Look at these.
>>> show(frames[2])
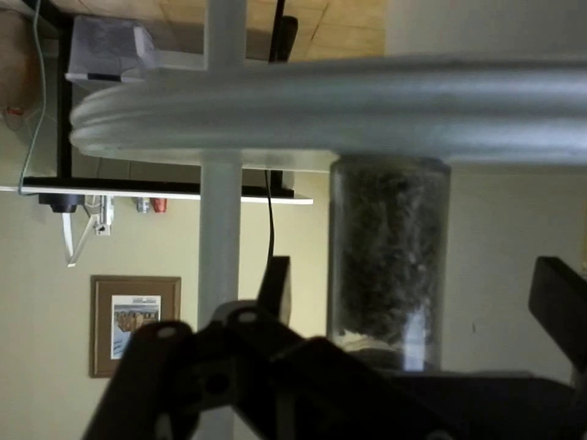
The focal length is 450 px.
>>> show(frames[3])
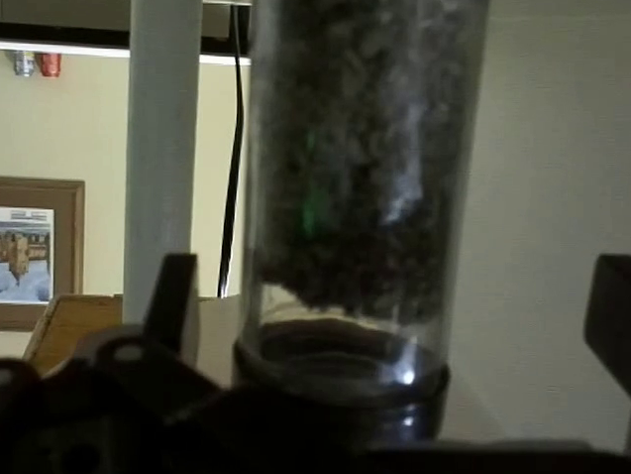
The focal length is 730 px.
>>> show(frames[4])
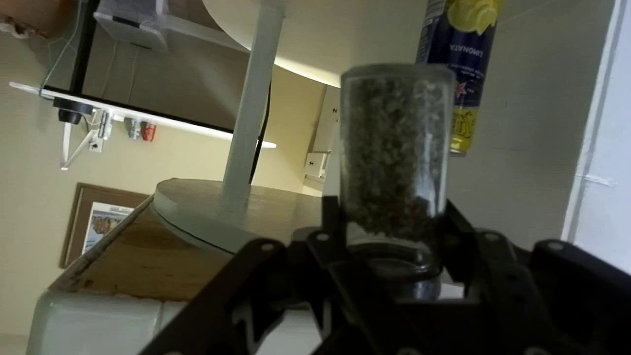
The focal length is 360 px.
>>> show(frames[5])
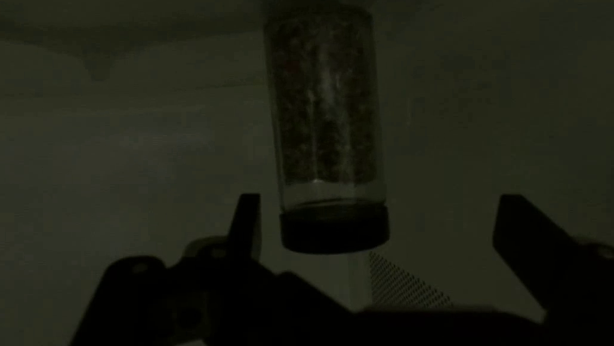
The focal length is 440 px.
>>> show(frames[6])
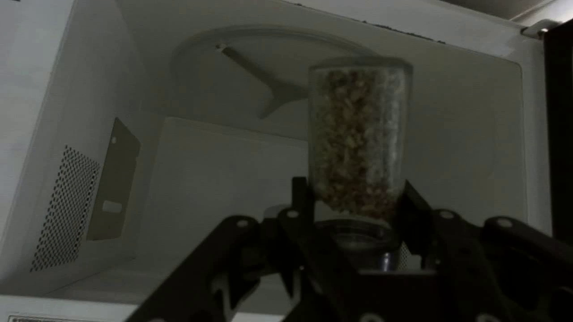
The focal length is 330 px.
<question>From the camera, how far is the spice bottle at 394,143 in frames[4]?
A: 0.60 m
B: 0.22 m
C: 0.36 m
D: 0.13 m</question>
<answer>D</answer>
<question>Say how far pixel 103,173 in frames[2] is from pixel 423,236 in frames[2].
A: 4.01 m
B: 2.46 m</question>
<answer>B</answer>
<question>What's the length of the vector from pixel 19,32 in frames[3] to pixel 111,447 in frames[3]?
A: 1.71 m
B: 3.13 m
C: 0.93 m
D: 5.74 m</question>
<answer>A</answer>
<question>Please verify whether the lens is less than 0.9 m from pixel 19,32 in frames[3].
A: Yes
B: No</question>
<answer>B</answer>
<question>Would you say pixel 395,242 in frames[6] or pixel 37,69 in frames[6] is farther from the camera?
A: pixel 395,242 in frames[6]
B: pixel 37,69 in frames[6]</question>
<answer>B</answer>
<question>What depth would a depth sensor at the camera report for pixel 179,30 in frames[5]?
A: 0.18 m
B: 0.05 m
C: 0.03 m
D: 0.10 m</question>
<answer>A</answer>
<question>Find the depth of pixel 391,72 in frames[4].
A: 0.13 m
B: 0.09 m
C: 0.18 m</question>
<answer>A</answer>
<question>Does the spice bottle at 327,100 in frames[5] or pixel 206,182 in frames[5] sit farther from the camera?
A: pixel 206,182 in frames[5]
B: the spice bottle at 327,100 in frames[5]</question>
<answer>A</answer>
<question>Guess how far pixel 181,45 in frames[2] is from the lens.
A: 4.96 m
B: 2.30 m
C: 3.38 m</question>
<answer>B</answer>
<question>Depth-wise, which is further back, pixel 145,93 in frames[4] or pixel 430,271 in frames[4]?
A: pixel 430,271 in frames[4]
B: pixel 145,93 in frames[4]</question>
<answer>B</answer>
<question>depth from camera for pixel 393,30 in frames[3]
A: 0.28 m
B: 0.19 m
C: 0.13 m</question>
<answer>C</answer>
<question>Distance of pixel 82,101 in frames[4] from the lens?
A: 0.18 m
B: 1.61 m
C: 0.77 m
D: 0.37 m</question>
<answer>B</answer>
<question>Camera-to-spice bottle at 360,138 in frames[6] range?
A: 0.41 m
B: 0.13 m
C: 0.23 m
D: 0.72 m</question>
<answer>B</answer>
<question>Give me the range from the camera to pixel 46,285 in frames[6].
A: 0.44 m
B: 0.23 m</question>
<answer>B</answer>
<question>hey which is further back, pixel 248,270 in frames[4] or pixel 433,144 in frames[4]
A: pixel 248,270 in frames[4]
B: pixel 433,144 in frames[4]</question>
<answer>B</answer>
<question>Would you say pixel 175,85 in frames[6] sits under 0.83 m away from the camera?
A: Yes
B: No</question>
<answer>A</answer>
